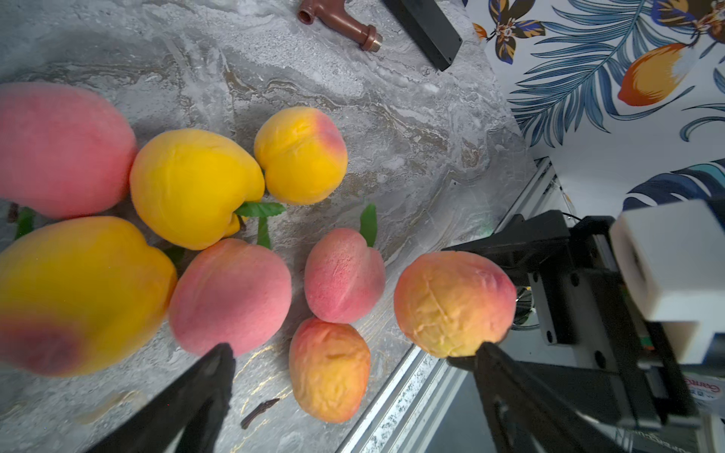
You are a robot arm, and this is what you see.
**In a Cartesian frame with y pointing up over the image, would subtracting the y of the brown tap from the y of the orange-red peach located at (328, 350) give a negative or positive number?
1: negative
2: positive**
1: negative

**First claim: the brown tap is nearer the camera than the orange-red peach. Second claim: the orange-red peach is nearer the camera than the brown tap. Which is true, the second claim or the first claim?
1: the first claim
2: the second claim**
2: the second claim

